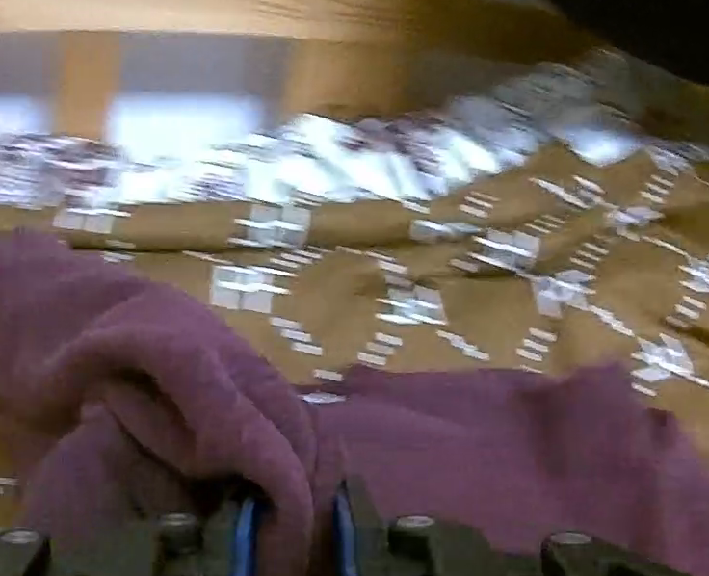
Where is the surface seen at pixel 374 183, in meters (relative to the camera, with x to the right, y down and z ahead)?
(0.014, -0.074, 0.502)

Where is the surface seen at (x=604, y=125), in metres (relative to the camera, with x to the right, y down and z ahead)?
(0.189, -0.122, 0.506)

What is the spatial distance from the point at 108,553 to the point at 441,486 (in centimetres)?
22.3

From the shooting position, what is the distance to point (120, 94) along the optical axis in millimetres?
528

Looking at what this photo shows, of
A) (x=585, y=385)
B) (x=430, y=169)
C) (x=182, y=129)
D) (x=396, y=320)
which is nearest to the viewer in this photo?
(x=585, y=385)

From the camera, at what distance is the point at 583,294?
16.46 inches

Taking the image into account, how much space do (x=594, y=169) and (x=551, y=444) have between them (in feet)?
0.660

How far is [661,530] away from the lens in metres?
0.285

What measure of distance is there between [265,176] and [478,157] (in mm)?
153

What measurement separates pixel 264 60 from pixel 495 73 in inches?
8.42

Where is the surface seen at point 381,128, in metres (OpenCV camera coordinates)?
(0.022, -0.125, 0.554)

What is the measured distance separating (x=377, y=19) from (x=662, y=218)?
0.913ft

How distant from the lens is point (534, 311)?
0.417m

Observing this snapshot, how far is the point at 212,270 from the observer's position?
0.368 metres

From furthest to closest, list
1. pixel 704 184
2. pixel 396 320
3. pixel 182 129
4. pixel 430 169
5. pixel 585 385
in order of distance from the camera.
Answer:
pixel 182 129, pixel 430 169, pixel 704 184, pixel 396 320, pixel 585 385

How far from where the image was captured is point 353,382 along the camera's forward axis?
0.348 metres

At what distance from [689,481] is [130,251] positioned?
311mm

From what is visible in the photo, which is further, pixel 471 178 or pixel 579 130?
pixel 579 130

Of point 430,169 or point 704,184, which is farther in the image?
point 430,169

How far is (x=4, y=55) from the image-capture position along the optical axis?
47.0cm

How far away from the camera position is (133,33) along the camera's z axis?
506 millimetres

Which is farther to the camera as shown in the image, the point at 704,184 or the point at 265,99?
the point at 265,99

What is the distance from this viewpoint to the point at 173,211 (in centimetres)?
38.3
